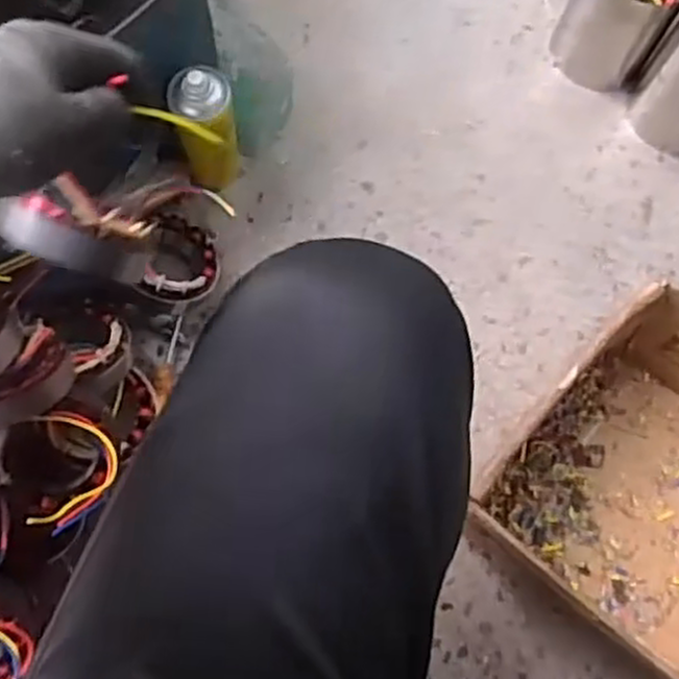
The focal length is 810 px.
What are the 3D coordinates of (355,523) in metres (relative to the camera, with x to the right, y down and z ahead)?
(0.007, 0.088, 0.388)

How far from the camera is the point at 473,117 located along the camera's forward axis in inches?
39.17

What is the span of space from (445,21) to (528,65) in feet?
0.39

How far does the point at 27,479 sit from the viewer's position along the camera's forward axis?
74.3 cm

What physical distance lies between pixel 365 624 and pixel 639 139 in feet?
2.57

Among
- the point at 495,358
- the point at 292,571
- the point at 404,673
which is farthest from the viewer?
the point at 495,358

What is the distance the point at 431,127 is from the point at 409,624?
0.69m

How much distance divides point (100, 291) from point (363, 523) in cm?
53.2

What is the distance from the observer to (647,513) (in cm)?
85.8

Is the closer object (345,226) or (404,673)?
(404,673)

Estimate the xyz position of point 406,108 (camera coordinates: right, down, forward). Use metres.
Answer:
(0.080, -0.281, 0.988)

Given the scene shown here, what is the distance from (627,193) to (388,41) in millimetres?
345

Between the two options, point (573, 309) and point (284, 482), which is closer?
point (284, 482)

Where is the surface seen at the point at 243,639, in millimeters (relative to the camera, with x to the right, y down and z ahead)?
(-46, 142, 382)

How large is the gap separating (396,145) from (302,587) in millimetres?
696

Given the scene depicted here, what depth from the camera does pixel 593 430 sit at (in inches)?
34.71

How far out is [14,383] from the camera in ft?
2.15

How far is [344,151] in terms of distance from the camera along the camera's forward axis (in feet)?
3.18

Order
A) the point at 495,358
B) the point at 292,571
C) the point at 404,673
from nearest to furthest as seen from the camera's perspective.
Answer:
the point at 292,571 → the point at 404,673 → the point at 495,358

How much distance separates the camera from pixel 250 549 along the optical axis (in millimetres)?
388

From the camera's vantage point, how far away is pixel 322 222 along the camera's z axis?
943 mm

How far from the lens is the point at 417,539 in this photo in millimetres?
413
